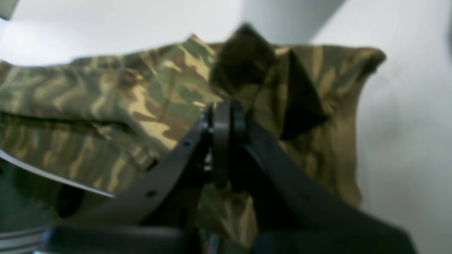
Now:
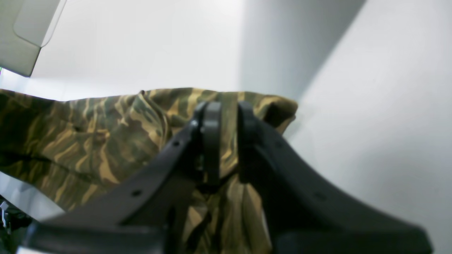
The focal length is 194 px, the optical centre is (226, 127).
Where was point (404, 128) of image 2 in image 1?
[372, 93]
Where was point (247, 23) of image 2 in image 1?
out of view
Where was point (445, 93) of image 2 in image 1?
[410, 67]
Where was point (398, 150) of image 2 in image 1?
[364, 111]
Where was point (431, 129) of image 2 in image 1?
[393, 96]
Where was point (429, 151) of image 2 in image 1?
[388, 113]
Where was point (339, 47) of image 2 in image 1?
[333, 14]
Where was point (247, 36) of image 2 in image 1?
out of view
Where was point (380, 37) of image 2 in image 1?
[369, 10]
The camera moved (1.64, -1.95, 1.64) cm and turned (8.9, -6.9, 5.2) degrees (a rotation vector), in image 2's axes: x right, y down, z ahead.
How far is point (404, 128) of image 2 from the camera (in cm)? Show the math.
In image 1: (372, 93)
Lens distortion: small
Corrected for the turn = (372, 93) rotated by (-8.9, 6.9, -5.2) degrees = (406, 106)
Shift in y = 106 - 128 = -22 px
Pixels from centre = 106 - 127 = -21 px
Depth = (focal length * move down - pixels from centre * move ahead) / shift = (194 * (-1.95) - (-21) * 1.64) / (-22) = (-378.3 - (-34.44)) / (-22) = -343.86 / (-22) = 15.6 cm
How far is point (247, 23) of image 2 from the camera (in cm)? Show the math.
In image 1: out of view, so can't triangulate
Depth by eye ≈ 24.8 cm
